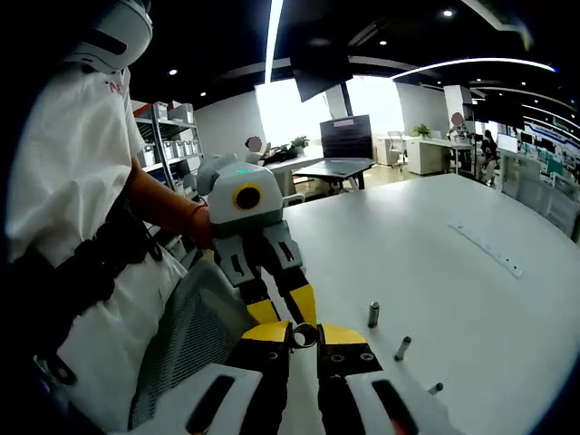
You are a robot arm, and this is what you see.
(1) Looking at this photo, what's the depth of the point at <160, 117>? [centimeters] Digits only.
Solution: 145.0
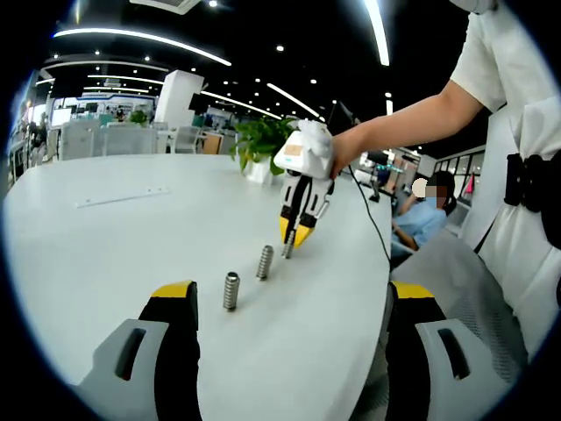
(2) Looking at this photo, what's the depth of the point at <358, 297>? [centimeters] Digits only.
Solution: 26.8
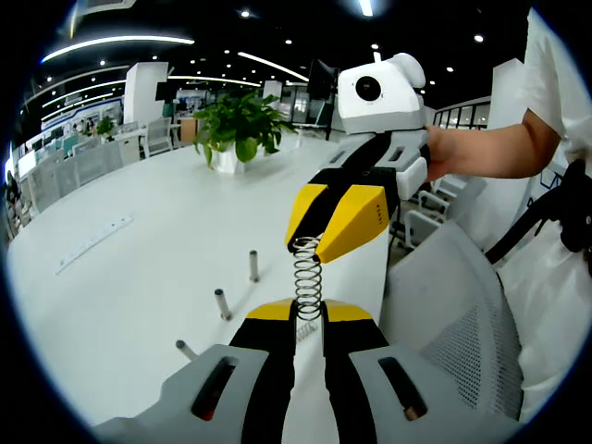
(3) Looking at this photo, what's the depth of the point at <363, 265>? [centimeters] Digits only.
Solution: 35.6
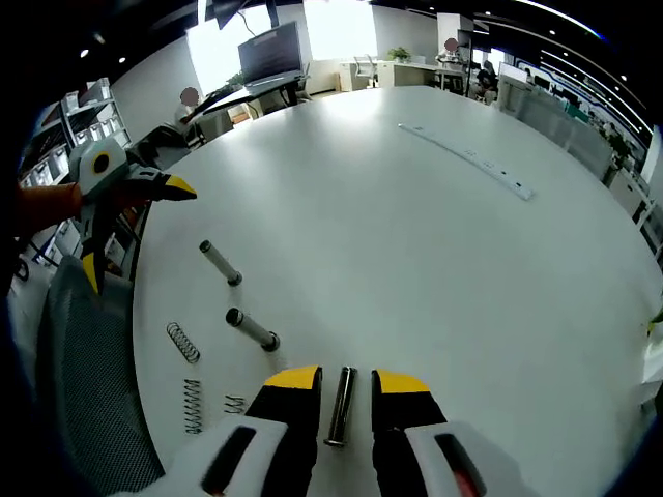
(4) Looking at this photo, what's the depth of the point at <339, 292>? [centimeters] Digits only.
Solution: 18.6
